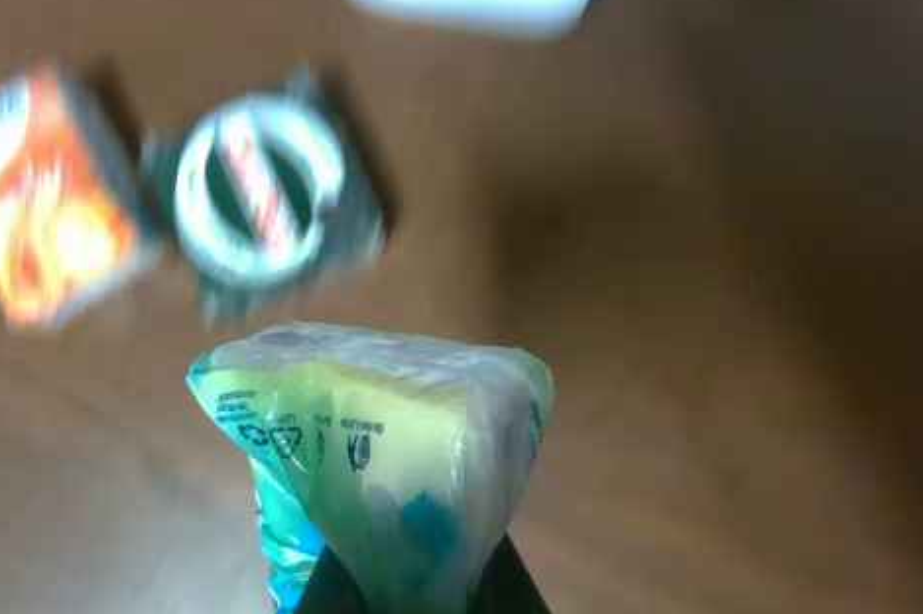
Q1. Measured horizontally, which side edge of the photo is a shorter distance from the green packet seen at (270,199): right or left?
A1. left

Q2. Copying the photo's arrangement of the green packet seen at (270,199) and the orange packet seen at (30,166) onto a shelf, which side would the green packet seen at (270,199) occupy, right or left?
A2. right

